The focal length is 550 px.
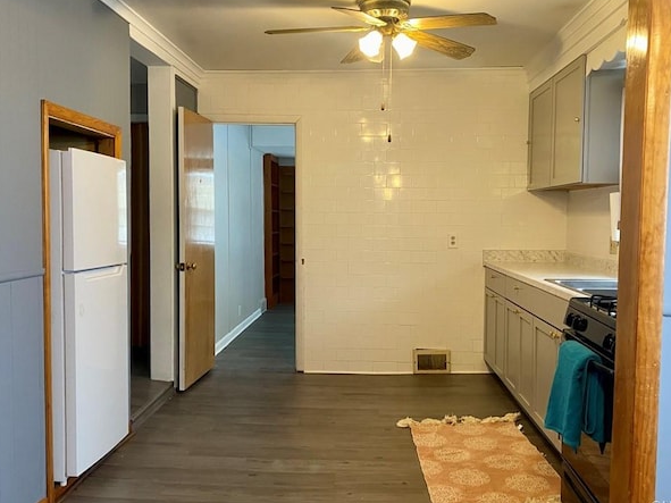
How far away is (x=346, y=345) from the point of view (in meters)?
4.73

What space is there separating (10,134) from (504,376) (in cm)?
337

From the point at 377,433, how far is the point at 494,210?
2.20 metres

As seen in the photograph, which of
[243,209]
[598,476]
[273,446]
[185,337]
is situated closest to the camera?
[598,476]

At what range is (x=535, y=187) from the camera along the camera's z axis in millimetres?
4353

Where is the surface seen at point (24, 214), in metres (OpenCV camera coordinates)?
(-1.28, -0.15, 2.27)

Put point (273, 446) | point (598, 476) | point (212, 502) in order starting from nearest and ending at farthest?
point (598, 476) < point (212, 502) < point (273, 446)

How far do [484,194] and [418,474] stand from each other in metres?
2.54

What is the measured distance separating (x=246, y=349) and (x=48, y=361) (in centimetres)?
316

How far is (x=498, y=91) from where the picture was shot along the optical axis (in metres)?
4.55

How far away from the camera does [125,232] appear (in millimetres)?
3021

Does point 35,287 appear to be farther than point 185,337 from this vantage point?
No

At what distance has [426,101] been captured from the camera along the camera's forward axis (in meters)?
4.58

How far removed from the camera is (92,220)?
8.63 feet

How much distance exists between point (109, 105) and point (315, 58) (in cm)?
178

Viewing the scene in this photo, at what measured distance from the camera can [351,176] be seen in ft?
15.2

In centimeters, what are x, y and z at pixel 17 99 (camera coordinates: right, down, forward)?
(-128, -61, 222)

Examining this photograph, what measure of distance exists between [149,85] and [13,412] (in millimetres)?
2650

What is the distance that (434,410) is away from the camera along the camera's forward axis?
3779mm

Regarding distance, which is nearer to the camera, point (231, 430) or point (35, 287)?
point (35, 287)

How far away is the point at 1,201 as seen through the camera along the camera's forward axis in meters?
2.12

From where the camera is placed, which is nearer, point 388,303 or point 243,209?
point 388,303

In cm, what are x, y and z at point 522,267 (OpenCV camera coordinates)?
(142, 12, 415)
